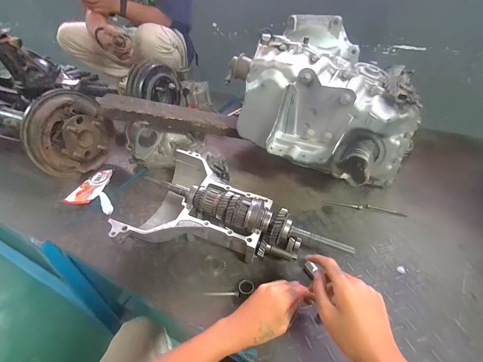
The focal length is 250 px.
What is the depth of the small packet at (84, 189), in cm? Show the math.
Edge pixels: (72, 204), (112, 169)
Real span ≈ 16.5 cm
Span in pixels = √((112 - 72)² + (204 - 169)²) = 53 px
Depth = focal length · real span / span in pixels = 250 · 16.5 / 53 = 77.8 cm
